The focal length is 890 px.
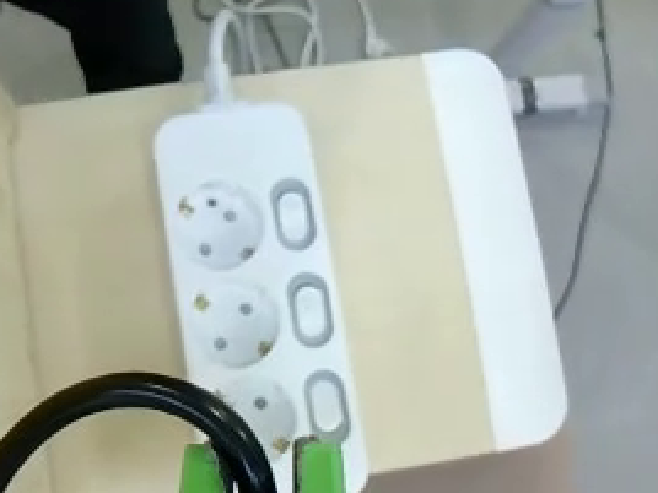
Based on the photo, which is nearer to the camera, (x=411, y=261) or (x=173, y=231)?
(x=173, y=231)

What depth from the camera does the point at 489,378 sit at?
0.421 m

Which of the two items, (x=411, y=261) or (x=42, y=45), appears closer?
(x=411, y=261)

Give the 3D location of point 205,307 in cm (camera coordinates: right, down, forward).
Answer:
(-5.2, 2.6, 36.9)

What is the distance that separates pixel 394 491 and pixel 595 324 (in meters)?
1.064

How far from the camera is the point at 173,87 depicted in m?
0.422

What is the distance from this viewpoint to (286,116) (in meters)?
0.389

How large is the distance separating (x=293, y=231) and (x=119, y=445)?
12.8 cm

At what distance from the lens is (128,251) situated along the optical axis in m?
0.410

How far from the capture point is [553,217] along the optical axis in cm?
146.2

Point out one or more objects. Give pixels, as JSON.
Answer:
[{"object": "cable", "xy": [47, 428]}]

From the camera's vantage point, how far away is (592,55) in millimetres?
1517

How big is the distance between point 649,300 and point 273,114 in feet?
4.014

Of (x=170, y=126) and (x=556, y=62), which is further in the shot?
(x=556, y=62)

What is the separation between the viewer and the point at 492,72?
1.472ft

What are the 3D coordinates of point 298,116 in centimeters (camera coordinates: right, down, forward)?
(-1.3, -5.7, 39.1)

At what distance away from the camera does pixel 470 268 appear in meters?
0.429
